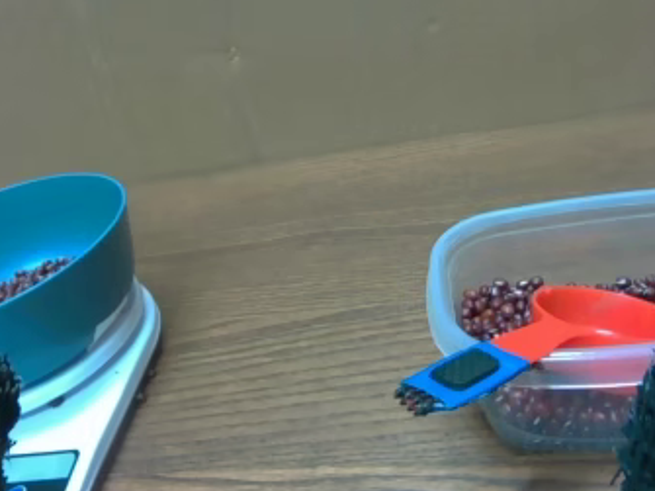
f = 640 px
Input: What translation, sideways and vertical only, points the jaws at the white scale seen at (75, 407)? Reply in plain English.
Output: Depth aside, aligning with the white scale needs a move of 5.5 in left and 7.7 in down.
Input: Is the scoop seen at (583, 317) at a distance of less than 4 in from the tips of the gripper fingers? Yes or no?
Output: No.
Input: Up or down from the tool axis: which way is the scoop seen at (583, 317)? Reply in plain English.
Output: For pointing at the scoop seen at (583, 317), the required vertical shift in the gripper's frame is down.
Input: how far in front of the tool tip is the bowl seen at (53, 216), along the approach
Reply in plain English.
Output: The remaining forward travel before the fingers are even with the bowl seen at (53, 216) is 12.4 in.
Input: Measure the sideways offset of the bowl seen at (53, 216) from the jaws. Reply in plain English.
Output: Measured left/right from the fingertips, the bowl seen at (53, 216) sits 7.7 in left.
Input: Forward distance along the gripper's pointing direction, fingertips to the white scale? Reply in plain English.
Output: The approach-axis offset between the TCP and the white scale is 7.4 in.
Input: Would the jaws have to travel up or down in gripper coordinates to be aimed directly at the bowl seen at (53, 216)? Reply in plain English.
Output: To aim directly at the bowl seen at (53, 216), the end effector must shift, in its own frame, down.
